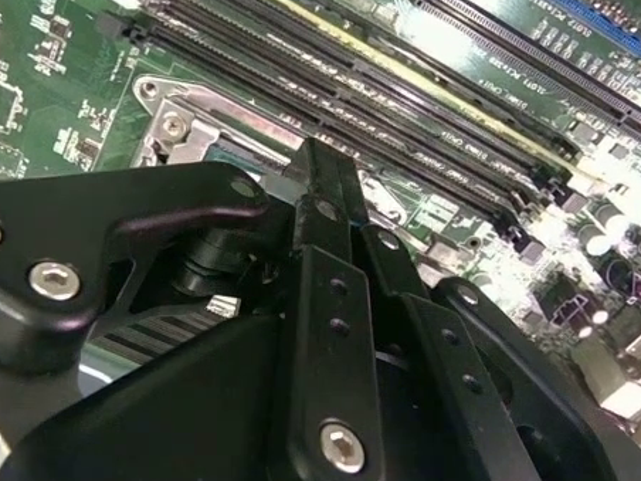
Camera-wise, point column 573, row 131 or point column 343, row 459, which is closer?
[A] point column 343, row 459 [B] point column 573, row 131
[A]

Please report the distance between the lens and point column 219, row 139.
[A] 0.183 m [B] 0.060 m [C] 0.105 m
[A]

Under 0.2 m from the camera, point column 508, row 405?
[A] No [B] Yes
[B]

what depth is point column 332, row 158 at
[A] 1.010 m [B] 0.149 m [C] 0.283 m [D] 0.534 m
[B]

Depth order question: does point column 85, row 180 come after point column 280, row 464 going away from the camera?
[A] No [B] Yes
[B]

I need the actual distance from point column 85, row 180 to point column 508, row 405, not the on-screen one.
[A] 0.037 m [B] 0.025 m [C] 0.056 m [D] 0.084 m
[D]

